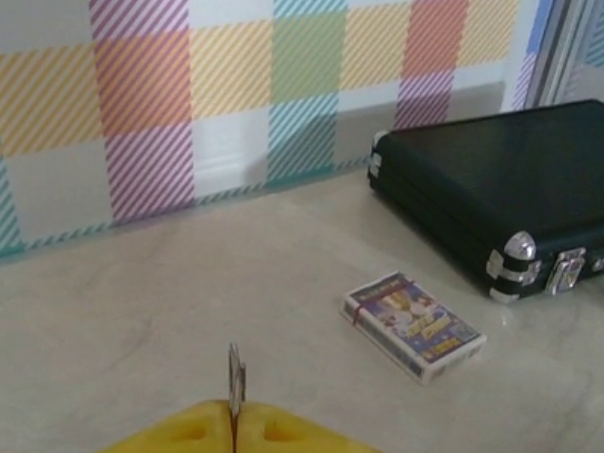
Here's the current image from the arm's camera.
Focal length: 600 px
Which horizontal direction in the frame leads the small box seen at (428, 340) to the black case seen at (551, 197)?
right
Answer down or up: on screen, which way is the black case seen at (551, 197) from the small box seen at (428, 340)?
up
